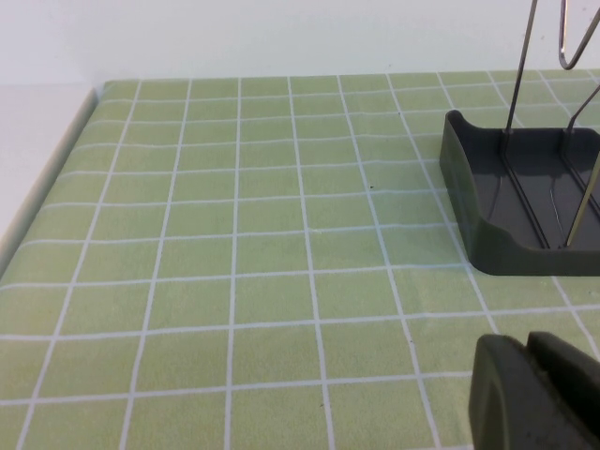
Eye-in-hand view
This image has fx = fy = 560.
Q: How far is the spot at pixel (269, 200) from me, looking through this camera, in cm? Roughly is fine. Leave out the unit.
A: 42
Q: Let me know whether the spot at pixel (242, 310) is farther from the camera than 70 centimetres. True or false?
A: false
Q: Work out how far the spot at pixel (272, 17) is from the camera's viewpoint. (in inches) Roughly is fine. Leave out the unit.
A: 21
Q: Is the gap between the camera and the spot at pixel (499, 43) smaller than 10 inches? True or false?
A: false
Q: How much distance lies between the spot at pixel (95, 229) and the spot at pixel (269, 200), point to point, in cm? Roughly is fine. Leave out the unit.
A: 12
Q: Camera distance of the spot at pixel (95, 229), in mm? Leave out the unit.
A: 393
